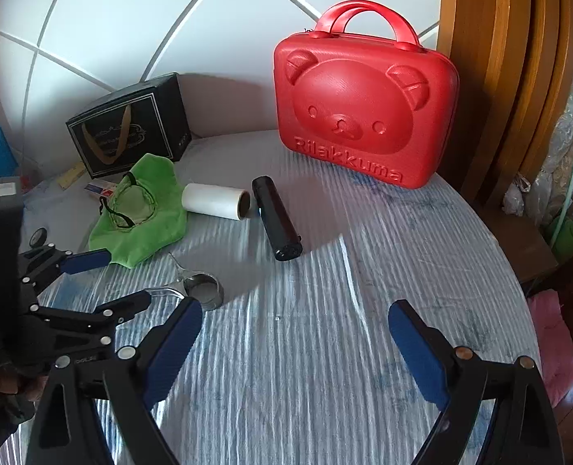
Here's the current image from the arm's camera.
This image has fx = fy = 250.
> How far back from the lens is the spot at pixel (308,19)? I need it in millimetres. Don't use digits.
three hundred ninety-four millimetres
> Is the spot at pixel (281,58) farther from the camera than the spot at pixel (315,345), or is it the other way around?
the spot at pixel (281,58)
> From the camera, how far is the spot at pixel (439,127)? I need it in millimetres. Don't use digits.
two hundred eighty-one millimetres
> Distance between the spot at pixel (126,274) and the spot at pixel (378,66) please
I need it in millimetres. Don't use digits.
four hundred fifty-seven millimetres
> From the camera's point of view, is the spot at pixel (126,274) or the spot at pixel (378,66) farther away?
the spot at pixel (126,274)
